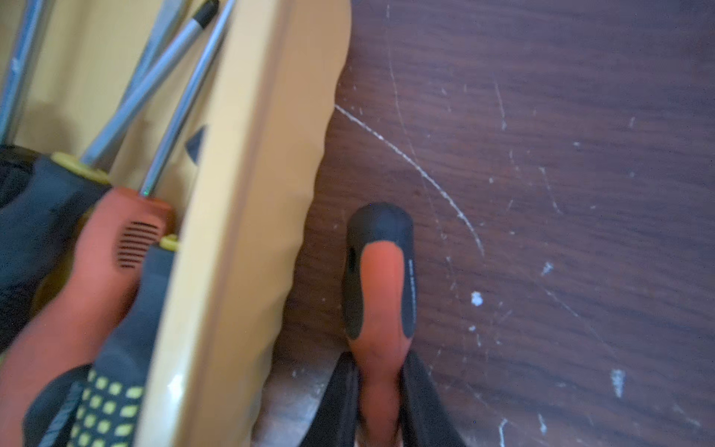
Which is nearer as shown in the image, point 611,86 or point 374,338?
point 374,338

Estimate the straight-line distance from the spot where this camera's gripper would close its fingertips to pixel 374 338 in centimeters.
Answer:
2.7

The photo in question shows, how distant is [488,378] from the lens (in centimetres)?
9.8

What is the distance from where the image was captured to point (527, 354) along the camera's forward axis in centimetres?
9.7

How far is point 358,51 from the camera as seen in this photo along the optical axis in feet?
0.332

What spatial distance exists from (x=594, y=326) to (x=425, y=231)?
72 millimetres

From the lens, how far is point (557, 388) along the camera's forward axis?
0.096 meters

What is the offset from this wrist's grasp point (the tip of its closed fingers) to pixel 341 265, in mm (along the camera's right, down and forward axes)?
(-11, -36, 5)

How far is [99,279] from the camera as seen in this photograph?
0.274ft

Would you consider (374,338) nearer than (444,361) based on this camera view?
Yes

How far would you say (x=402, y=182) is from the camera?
100 millimetres

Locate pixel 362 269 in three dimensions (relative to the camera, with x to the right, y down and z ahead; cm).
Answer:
(-0.2, 1.3, 7.7)

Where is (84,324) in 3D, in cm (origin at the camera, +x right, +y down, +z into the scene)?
(-9.4, 3.0, 8.2)

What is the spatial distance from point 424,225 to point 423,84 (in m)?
0.053

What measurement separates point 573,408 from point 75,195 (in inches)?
7.65

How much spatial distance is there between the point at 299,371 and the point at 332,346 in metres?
0.016

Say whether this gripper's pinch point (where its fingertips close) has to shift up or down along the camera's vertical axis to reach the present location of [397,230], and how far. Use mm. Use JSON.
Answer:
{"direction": "up", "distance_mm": 49}

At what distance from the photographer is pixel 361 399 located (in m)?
0.077

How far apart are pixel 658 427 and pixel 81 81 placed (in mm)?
267

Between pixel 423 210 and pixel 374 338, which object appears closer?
pixel 374 338

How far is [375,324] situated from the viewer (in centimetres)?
7.6

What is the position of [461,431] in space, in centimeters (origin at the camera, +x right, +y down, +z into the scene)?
(3.7, 7.6, 9.8)

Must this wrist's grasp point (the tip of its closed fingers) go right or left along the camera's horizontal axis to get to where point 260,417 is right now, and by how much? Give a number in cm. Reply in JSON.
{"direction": "left", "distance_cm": 4.5}

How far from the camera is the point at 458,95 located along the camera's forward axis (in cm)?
9.9

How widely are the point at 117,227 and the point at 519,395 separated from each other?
0.158 m
